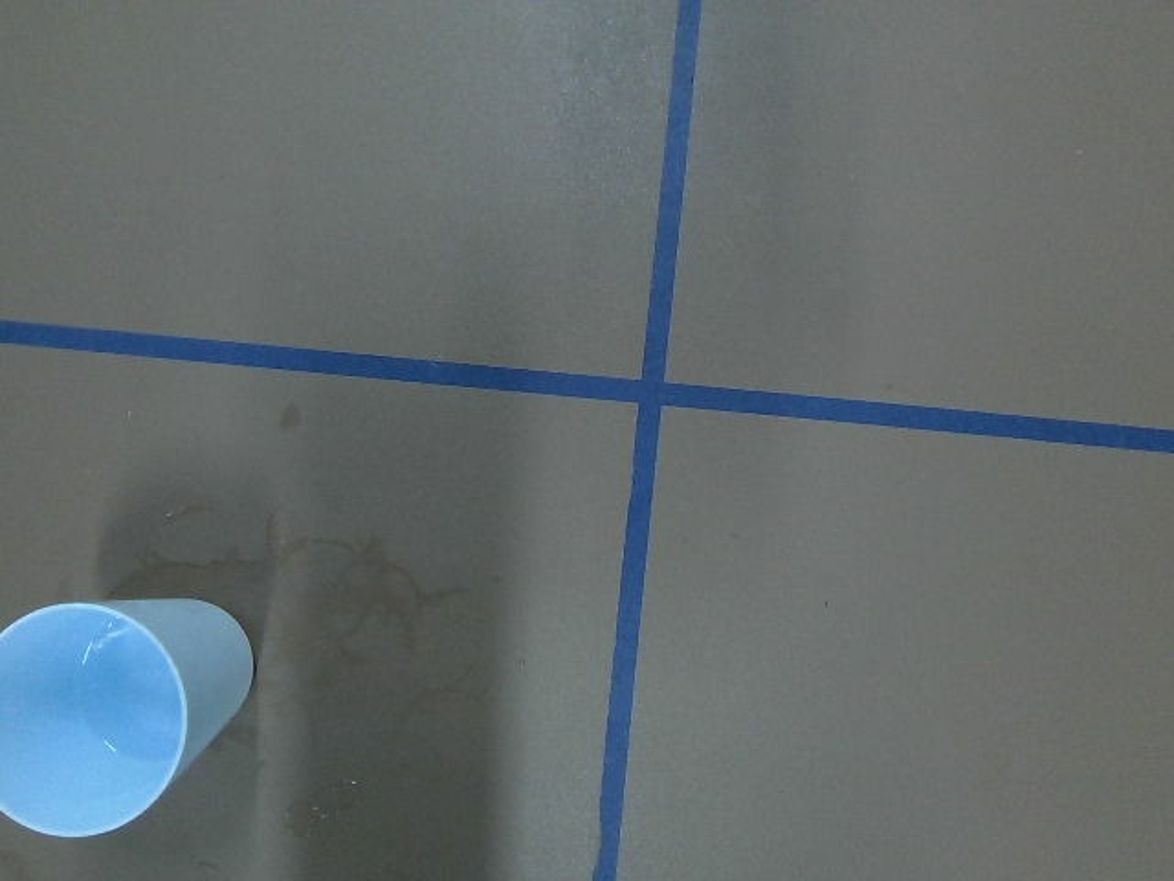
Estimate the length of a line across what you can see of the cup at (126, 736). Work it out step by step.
Physical size ≈ 7.4 cm
Edges: (126, 601), (126, 823)
Size in the image = 823 - 601 = 222 px
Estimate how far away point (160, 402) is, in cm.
36.7
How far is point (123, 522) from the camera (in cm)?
36.6
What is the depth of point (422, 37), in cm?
37.1
